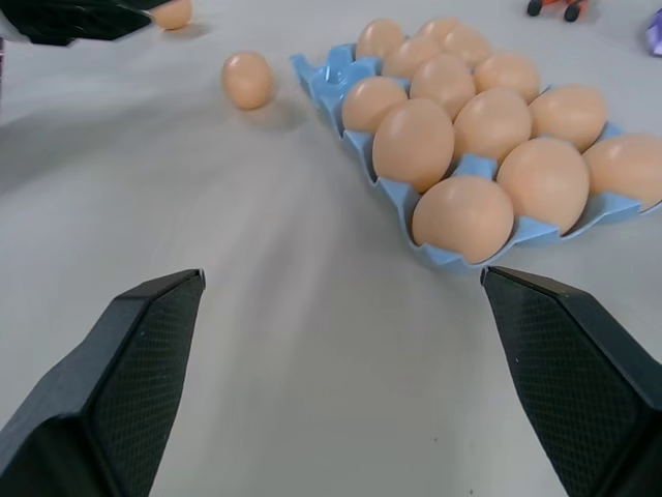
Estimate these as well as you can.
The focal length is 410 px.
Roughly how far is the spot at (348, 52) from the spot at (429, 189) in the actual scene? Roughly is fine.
19 cm.
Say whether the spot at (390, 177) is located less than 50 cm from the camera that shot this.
Yes.
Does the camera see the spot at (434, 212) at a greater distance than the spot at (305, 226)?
No.
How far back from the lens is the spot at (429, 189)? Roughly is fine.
19 cm.
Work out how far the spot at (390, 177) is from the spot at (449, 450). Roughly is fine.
13 cm.
